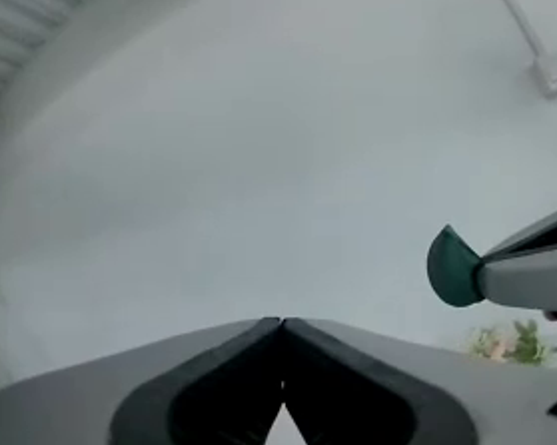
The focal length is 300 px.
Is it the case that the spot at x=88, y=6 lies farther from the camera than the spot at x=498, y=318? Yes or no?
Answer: Yes.
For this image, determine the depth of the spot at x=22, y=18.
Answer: 1.111 meters.
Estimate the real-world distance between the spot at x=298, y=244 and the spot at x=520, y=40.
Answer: 0.757 meters.
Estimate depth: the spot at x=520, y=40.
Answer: 0.523 meters.
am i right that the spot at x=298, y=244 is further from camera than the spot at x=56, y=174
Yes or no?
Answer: No.
